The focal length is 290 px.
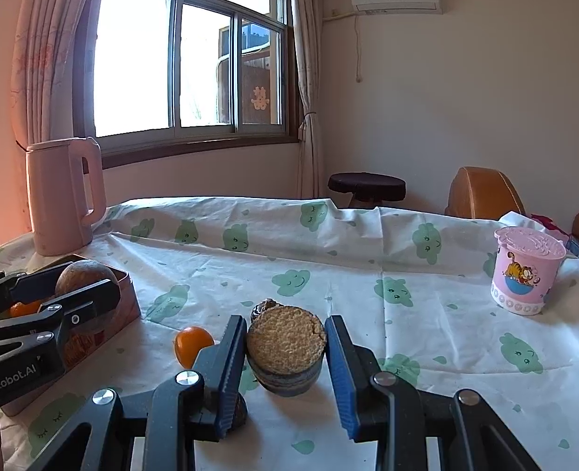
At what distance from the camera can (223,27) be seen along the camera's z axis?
5.192ft

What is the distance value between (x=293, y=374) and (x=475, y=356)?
209 mm

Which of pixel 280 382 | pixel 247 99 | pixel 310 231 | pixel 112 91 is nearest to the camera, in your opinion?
pixel 280 382

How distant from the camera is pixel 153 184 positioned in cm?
134.9

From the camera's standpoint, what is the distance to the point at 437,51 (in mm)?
1796

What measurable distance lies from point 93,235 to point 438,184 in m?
2.402

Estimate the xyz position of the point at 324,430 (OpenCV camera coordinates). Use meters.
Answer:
(0.024, 0.127, 0.155)

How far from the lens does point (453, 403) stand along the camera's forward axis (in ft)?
0.200

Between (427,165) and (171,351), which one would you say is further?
(427,165)

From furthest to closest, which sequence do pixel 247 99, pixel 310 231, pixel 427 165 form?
1. pixel 427 165
2. pixel 247 99
3. pixel 310 231

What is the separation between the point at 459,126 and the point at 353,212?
7.057 ft

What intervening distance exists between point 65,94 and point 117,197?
56.6cm

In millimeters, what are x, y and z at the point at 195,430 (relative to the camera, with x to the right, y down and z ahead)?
(-25, 51, 60)

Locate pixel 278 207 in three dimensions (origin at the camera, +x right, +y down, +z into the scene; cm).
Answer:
(-1.7, -4.4, 45.6)

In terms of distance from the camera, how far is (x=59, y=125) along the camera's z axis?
0.817 meters

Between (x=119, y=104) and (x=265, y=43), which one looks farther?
(x=265, y=43)

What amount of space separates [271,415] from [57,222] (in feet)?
1.654

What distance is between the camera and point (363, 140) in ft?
7.857

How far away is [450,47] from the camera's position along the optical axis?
67.85 inches

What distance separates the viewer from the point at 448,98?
1.902 metres

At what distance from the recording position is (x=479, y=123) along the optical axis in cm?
182.9

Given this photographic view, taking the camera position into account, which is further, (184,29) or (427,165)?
(427,165)

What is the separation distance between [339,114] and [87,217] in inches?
94.37
